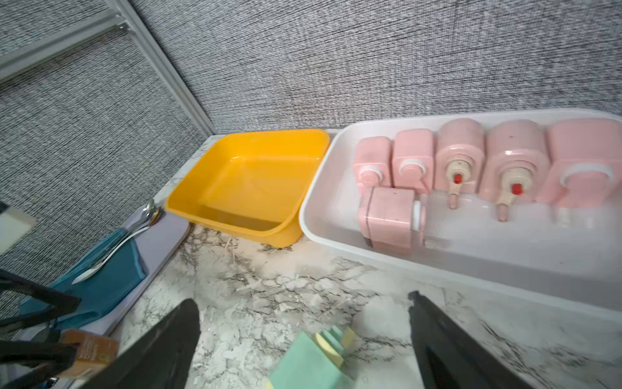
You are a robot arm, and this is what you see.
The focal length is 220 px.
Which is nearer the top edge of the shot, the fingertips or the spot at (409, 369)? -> the fingertips
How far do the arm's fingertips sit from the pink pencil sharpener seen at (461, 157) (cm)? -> around 28.7 cm
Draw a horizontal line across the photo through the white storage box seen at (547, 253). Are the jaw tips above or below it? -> below
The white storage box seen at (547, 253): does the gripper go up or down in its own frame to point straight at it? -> down
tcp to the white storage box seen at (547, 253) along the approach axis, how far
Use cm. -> around 13.2 cm
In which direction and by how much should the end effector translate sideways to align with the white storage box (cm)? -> right by 27.9 cm
